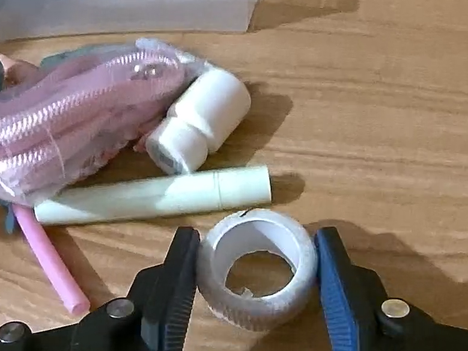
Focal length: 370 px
If the camera pans right, will the pale green tube drift toward the middle of the frame?
no
Along the camera's left-right direction, which way would the pale green tube have to move to get farther from the white tape roll: left or right?
left
Starting a slow downward pan at the top of the picture, which would a viewer see before the other: the white bottle located at (x=207, y=118) or the pale green tube?
the white bottle
